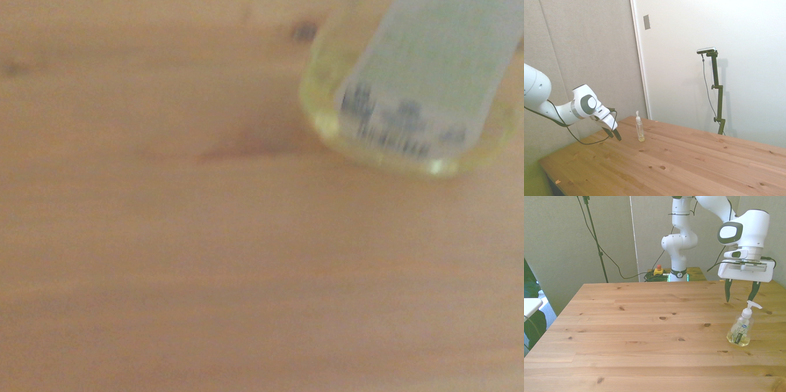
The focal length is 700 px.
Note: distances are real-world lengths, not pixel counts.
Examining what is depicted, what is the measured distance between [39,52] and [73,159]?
0.05 metres

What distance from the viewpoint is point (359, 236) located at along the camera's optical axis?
0.26m

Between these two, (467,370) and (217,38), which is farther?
(217,38)

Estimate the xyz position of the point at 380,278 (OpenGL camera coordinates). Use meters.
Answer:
(0.043, -0.030, -0.256)

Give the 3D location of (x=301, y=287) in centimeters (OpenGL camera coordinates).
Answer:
(1.4, -3.3, -25.3)

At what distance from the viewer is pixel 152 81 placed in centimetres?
28.9

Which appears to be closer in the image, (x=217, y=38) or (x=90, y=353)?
(x=90, y=353)

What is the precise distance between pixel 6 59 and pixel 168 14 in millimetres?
69

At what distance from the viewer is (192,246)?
258 mm

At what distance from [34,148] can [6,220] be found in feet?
0.10

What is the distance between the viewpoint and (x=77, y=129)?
276 millimetres

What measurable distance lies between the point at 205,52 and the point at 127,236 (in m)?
0.09

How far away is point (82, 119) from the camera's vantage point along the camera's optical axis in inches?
10.97

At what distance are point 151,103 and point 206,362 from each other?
4.19 inches

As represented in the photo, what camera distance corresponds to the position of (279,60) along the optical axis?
29.7cm

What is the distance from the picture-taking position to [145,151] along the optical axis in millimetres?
274

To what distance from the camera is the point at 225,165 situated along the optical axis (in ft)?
0.90

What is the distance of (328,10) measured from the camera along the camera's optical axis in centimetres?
31.1

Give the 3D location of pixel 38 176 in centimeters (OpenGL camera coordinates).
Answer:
(-8.4, 0.7, -26.6)

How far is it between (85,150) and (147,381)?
9.2cm
